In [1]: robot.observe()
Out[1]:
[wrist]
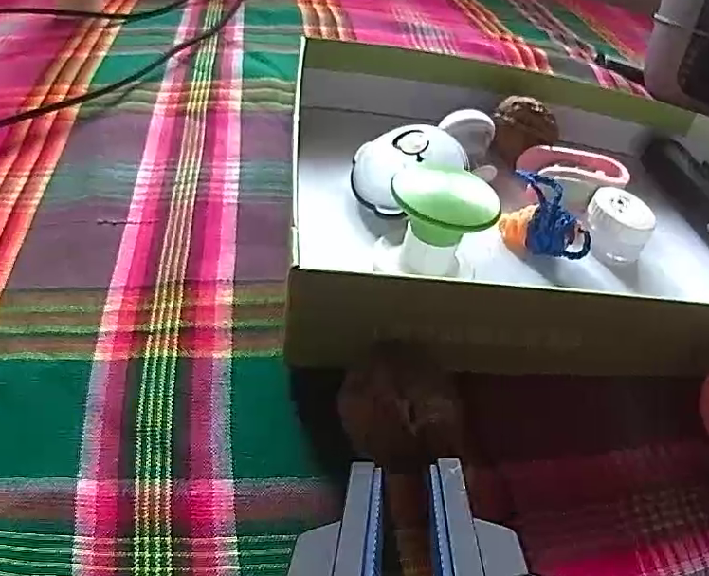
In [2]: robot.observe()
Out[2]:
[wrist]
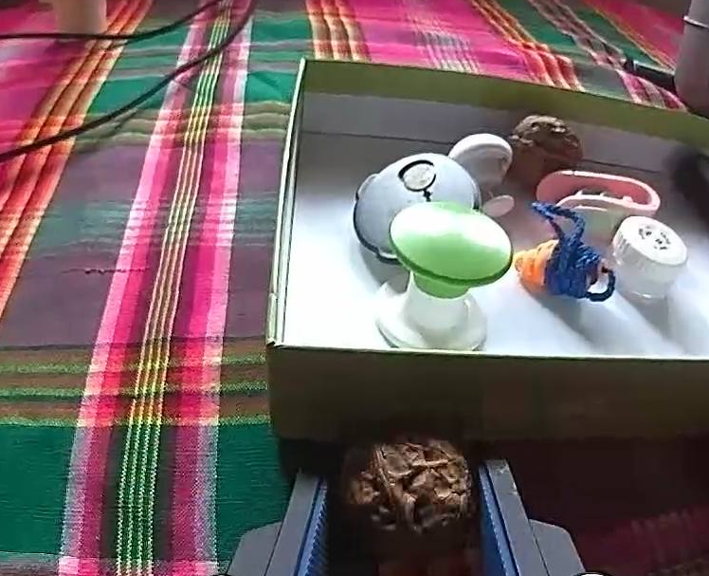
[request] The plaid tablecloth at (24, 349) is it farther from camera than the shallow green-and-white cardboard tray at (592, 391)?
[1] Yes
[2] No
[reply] [1] Yes
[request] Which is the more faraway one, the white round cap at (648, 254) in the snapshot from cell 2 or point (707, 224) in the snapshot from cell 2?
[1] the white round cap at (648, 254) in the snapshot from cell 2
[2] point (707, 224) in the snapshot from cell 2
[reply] [2] point (707, 224) in the snapshot from cell 2
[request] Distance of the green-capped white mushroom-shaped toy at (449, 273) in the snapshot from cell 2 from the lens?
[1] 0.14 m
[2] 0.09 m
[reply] [1] 0.14 m
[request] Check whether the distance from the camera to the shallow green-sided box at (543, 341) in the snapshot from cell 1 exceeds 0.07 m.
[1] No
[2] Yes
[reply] [2] Yes
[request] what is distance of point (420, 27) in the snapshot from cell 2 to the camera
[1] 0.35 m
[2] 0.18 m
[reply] [1] 0.35 m
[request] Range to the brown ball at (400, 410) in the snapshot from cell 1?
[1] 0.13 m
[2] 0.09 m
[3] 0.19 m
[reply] [1] 0.13 m
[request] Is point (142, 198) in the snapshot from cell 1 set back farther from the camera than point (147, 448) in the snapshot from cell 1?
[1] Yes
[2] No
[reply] [1] Yes
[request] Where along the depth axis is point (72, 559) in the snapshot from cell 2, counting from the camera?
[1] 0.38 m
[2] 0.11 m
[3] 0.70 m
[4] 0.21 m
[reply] [2] 0.11 m
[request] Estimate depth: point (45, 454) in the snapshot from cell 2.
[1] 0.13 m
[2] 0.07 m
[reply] [1] 0.13 m
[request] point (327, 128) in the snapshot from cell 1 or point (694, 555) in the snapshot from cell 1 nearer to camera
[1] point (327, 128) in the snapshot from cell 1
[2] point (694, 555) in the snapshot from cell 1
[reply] [2] point (694, 555) in the snapshot from cell 1
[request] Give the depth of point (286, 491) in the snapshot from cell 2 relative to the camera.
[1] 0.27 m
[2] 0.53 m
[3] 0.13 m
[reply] [3] 0.13 m
